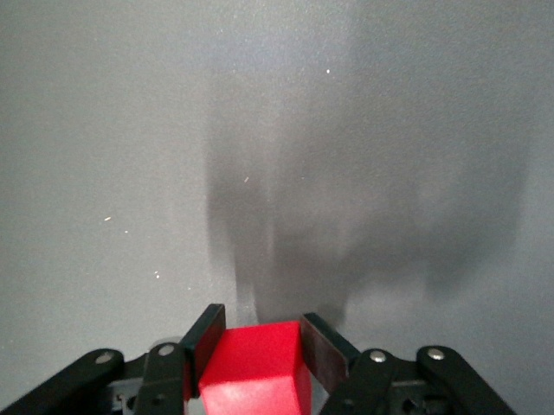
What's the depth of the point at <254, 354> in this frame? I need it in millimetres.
127

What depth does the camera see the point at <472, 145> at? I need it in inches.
5.7

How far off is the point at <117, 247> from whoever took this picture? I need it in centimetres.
18.2

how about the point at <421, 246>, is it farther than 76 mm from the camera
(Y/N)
Y.

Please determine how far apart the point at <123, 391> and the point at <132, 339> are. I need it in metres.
0.100

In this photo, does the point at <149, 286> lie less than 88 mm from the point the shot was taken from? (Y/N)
N.

